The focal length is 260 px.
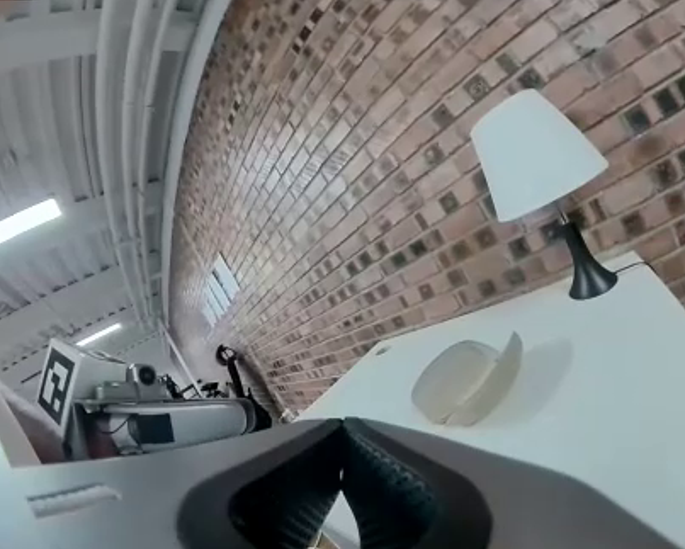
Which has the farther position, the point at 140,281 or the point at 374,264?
the point at 140,281

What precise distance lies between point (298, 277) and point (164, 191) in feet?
6.666

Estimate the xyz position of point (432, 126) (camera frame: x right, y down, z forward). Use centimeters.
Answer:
(21.8, -36.5, 57.0)

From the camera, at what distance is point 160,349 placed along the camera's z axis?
430.9 cm

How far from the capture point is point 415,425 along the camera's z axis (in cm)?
35.8

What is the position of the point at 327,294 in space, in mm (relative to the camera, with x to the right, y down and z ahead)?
(-63, 84, 1053)

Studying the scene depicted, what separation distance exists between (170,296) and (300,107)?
4135mm

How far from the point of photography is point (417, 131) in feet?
1.967

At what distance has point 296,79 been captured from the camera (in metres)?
0.771

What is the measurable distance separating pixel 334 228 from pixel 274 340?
0.959 m

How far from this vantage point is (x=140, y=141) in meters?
1.409

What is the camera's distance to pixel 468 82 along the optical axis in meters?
0.476

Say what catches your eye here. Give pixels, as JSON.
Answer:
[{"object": "case", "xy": [466, 378]}]

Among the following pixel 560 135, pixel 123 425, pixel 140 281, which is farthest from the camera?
pixel 140 281

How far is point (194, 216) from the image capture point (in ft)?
5.871

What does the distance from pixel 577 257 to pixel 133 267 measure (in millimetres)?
4045

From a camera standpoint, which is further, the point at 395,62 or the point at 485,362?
the point at 395,62

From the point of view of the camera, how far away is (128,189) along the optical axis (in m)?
1.698
